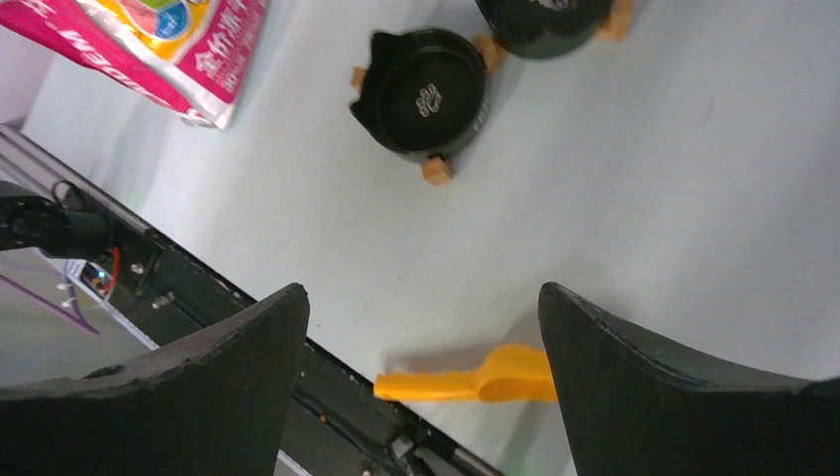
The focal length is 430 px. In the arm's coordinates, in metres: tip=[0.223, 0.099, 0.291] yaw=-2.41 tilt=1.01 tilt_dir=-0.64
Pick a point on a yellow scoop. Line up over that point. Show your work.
Yellow scoop: at (511, 377)
Where the gripper would land: (517, 282)
Offset right in the image: about -0.001 m
Offset up in the image: about -0.079 m
Image right, in the arm's axes = (cos(yaw), sin(yaw)) = (cos(-2.41), sin(-2.41)) = (-0.744, -0.668)
Image up, in the arm's axes = (-sin(yaw), cos(yaw)) = (0.668, -0.744)
Move = offset right * image right + offset up * image up = -0.001 * (-0.744, -0.668) + (-0.079) * (0.668, -0.744) = (-0.052, 0.059) m
New position = tip + move = (0.223, 0.099) + (-0.052, 0.059) = (0.171, 0.158) m
Distance to move = sqrt((-0.052)^2 + 0.059^2) = 0.079 m
Lined up already (within 0.02 m)? 0.079 >= 0.02, so no
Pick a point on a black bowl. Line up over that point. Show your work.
Black bowl: at (421, 106)
Where the gripper would land: (517, 282)
Offset right in the image: about -0.088 m
Offset up in the image: about 0.182 m
Image right, in the arm's axes = (cos(yaw), sin(yaw)) = (cos(-2.41), sin(-2.41)) = (-0.744, -0.668)
Image up, in the arm's axes = (-sin(yaw), cos(yaw)) = (0.668, -0.744)
Move = offset right * image right + offset up * image up = -0.088 * (-0.744, -0.668) + 0.182 * (0.668, -0.744) = (0.187, -0.077) m
New position = tip + move = (0.223, 0.099) + (0.187, -0.077) = (0.410, 0.022) m
Distance to move = sqrt(0.187^2 + (-0.077)^2) = 0.202 m
Lined up already (within 0.02 m)? 0.202 >= 0.02, so no
